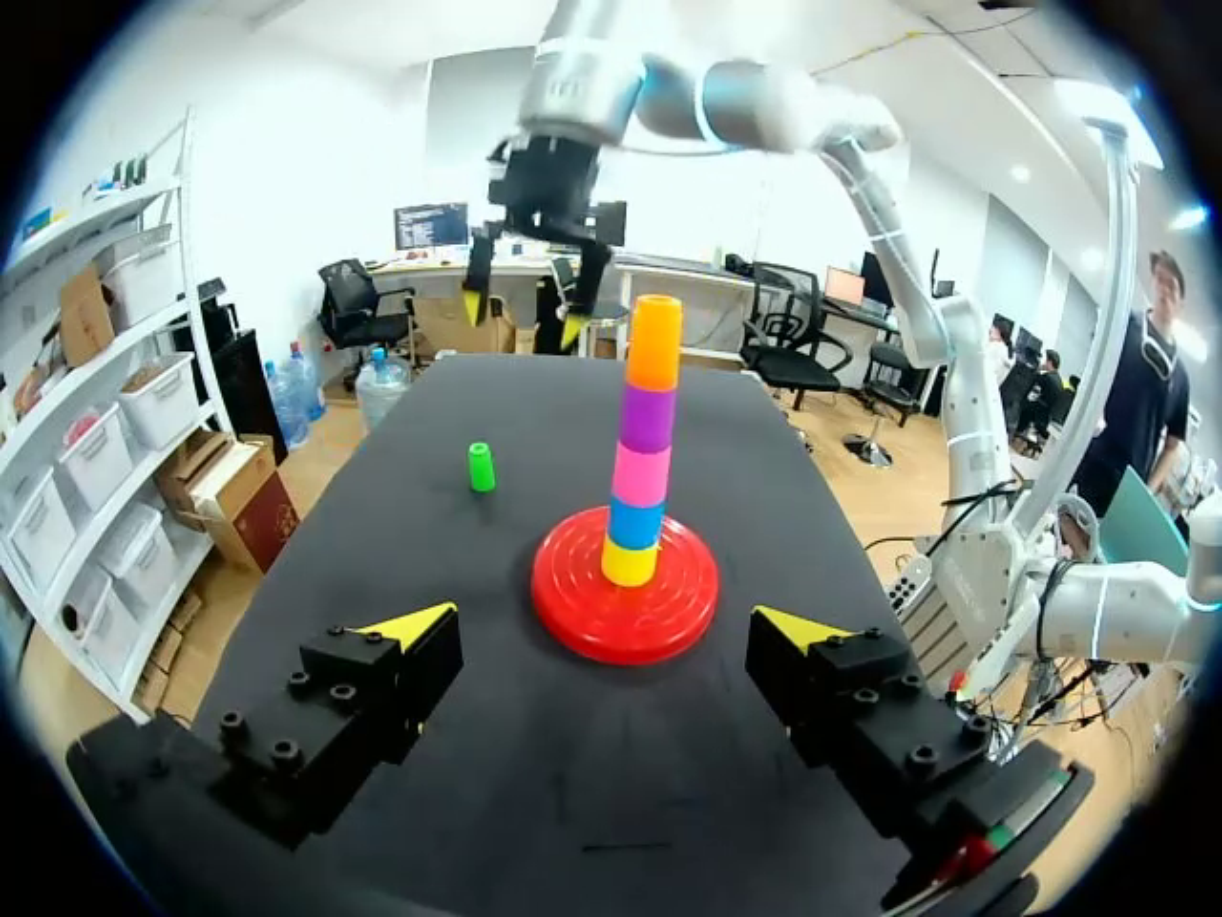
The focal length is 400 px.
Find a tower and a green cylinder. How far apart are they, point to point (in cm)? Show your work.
Tower: pixel (642, 430), depth ≈ 27.6 cm
Green cylinder: pixel (482, 467), depth ≈ 45.4 cm
Difference in the image plane ≈ 18.2 cm
Depth difference = 45.4 − 27.6 = 17.8 cm
Straight-line distance = √(difference in the image plane² + depth difference²) = √(18.2² + 17.8²) = 25.5 cm
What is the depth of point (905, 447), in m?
2.397
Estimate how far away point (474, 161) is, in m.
2.350
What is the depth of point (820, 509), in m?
0.495
